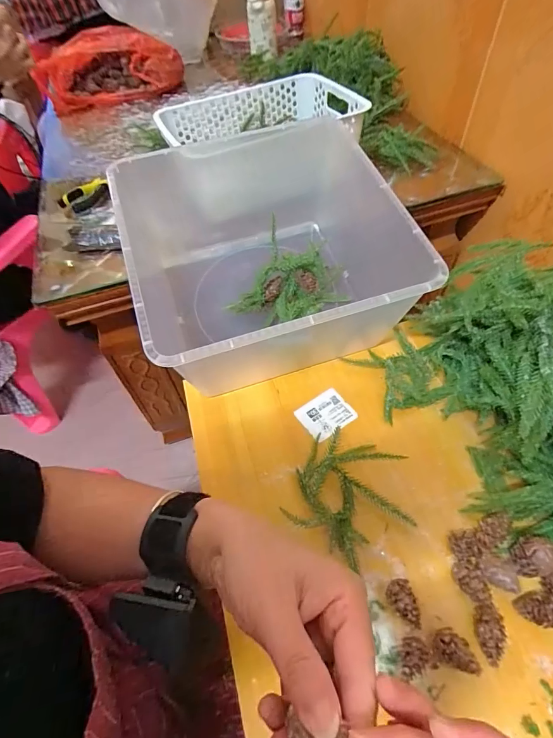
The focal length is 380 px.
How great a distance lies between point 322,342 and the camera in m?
0.463

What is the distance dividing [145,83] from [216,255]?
817 mm

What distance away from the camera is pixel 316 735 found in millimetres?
146

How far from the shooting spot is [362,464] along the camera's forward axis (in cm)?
39.4

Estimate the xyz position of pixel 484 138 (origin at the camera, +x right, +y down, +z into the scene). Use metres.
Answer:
(0.372, -0.411, 0.684)

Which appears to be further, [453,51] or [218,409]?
[453,51]

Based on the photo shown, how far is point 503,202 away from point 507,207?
0.049 ft

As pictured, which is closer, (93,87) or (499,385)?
(499,385)

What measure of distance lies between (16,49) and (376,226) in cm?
69.2

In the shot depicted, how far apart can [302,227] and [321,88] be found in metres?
0.306

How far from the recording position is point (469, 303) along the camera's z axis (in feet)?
1.349

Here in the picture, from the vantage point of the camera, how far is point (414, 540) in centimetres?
35.7

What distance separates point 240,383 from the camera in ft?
1.540

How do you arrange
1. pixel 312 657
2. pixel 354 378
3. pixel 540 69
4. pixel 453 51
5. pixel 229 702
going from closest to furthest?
1. pixel 312 657
2. pixel 229 702
3. pixel 354 378
4. pixel 540 69
5. pixel 453 51

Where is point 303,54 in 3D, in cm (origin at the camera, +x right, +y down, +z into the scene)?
(7.0, -81.4, 99.0)

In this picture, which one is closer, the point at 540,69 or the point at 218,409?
the point at 218,409

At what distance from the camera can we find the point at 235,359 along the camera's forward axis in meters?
0.456

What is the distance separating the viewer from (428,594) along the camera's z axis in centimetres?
33.1

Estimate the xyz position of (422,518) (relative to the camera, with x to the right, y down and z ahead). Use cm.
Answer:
(14.1, 14.4, 36.9)

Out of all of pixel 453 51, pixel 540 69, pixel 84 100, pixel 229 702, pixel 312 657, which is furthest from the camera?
pixel 84 100

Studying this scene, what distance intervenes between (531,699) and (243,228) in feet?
2.029

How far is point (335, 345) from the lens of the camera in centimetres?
47.0

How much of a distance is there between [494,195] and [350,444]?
0.579 m
